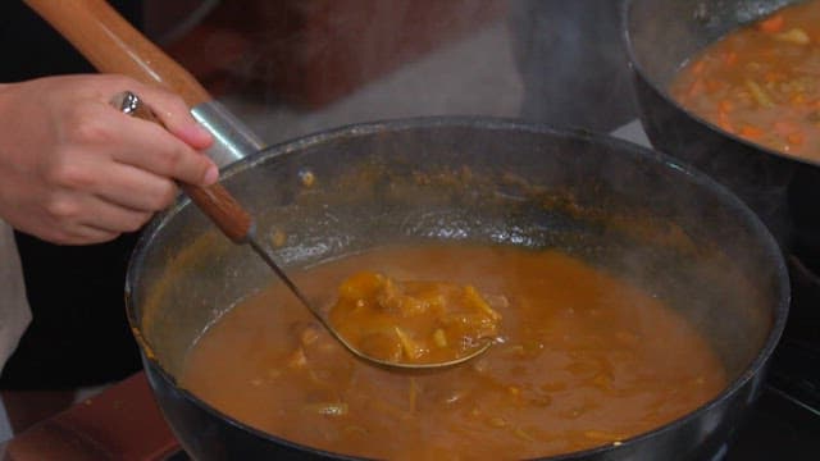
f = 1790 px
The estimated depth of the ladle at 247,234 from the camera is 0.96 meters.
